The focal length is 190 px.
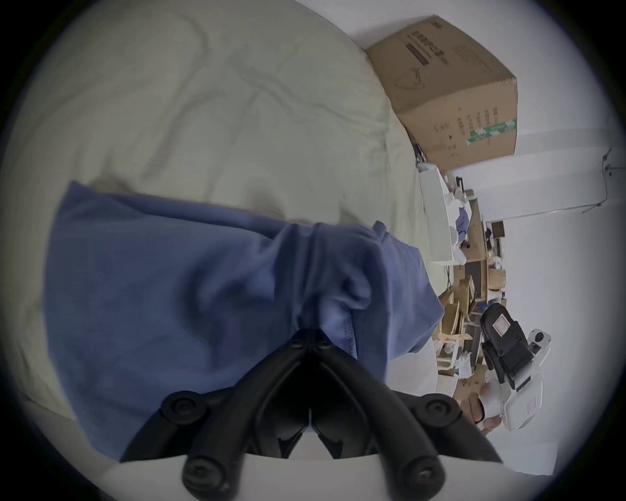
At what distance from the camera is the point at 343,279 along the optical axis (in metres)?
0.124

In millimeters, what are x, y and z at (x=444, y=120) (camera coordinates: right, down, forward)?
(474, -474, 444)

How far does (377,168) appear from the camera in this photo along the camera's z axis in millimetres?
263

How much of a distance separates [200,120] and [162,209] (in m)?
0.074

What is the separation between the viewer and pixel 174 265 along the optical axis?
0.284 feet

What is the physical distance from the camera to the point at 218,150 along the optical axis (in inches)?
4.27

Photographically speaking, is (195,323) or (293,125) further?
(293,125)

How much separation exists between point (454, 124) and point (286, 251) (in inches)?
31.07

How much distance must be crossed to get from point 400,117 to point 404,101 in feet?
0.219

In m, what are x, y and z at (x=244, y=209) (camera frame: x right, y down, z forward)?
(-0.048, -0.029, 0.121)

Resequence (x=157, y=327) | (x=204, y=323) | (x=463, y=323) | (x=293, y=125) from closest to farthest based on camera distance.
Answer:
(x=157, y=327)
(x=204, y=323)
(x=293, y=125)
(x=463, y=323)

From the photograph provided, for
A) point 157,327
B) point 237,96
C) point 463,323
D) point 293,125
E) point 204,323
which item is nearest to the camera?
point 157,327

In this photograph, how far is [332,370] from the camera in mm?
67

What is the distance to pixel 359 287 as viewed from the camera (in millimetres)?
124

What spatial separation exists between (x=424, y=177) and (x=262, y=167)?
1.723ft

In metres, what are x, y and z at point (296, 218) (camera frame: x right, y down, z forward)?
(-0.014, -0.027, 0.151)

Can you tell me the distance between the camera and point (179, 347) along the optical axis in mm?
81

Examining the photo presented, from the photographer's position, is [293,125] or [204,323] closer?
[204,323]

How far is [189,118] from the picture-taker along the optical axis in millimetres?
92

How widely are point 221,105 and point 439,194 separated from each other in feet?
1.769

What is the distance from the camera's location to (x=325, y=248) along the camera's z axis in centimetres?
13.0

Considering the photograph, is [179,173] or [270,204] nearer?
[179,173]

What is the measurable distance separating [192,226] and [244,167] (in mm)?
59
